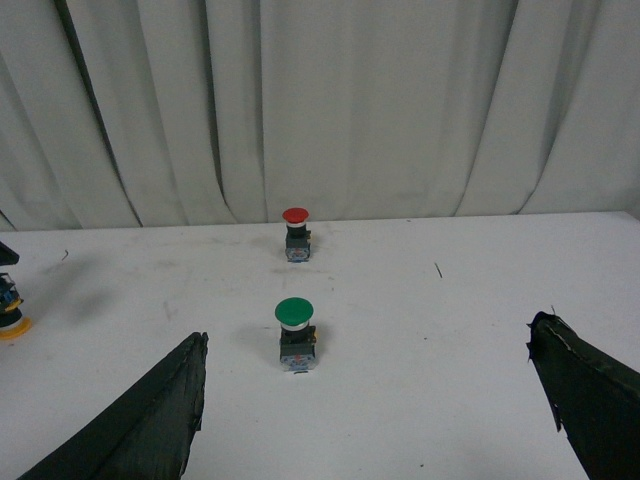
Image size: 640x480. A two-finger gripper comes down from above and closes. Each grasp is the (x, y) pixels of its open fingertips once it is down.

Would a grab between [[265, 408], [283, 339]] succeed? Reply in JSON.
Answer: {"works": false, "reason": "finger_hits_object"}

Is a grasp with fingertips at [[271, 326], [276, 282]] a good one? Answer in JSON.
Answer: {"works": false, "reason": "finger_hits_object"}

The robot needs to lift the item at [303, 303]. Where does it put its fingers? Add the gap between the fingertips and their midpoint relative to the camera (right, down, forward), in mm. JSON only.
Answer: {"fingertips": [[267, 334], [325, 328]], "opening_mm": 59, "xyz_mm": [-25, 88, 407]}

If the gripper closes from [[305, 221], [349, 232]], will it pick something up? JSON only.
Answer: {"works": false, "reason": "slips"}

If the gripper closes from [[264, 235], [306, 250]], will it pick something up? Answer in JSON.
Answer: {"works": false, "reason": "slips"}

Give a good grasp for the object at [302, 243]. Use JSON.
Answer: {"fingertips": [[277, 233], [316, 230]]}

